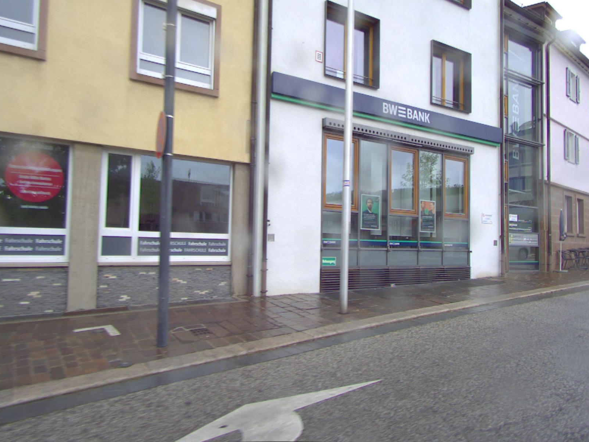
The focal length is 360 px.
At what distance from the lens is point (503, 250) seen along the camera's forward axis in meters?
12.9

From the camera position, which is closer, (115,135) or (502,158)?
(115,135)

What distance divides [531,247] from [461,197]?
5.37 m

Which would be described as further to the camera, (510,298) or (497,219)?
(497,219)

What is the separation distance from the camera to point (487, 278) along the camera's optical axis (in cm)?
1053

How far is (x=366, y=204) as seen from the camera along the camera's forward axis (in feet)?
31.0

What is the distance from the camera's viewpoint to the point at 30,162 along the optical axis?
622 centimetres

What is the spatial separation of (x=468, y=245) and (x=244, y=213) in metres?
7.12

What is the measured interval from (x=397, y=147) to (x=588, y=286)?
19.4 ft

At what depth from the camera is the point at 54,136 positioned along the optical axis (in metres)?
6.21

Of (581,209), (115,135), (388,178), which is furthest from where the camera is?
(581,209)

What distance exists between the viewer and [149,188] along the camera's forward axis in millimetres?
13063

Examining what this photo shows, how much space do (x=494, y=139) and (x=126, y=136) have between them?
10.7 meters

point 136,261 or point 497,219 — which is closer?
point 136,261

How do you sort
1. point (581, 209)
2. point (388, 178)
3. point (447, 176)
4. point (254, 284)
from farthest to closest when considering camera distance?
point (581, 209), point (447, 176), point (388, 178), point (254, 284)

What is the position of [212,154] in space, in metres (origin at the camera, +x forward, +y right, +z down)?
(7.59, -1.73, -1.36)

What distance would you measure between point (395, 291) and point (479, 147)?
19.6 feet

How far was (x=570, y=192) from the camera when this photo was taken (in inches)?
628

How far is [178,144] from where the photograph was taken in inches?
285

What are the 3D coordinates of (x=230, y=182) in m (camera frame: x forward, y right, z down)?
(7.90, -1.40, -0.80)

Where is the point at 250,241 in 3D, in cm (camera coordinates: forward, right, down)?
(794, -97, 44)

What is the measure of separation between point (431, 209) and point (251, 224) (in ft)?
18.5

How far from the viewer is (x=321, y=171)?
864cm
